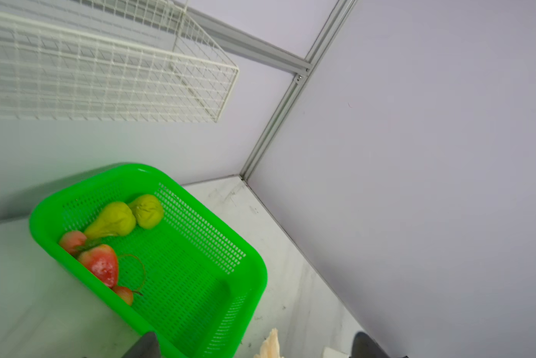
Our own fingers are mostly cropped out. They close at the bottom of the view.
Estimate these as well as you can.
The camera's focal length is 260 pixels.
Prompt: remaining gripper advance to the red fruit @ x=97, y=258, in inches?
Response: The red fruit @ x=97, y=258: 11.3 inches.

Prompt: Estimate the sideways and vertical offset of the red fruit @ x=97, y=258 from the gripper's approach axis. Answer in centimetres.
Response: Shift 26.3 centimetres left and 18.6 centimetres down.

